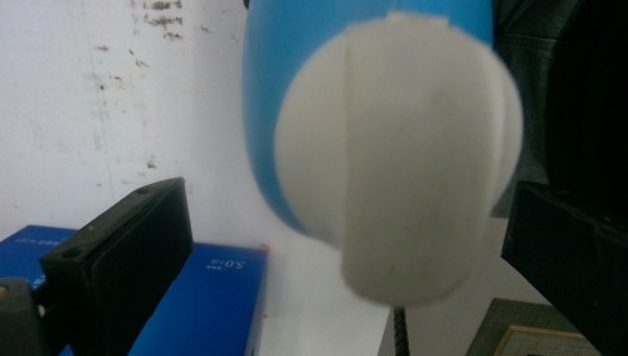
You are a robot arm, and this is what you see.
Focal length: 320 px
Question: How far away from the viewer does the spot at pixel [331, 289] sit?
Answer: Roughly 36 centimetres

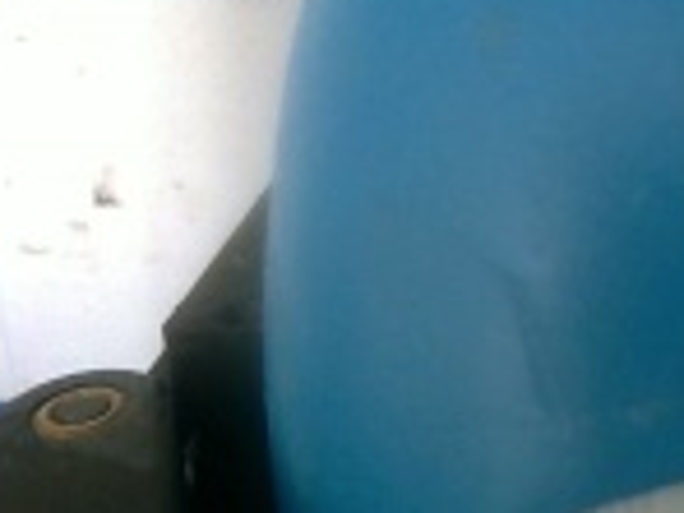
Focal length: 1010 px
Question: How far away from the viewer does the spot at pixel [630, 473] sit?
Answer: Roughly 6 centimetres

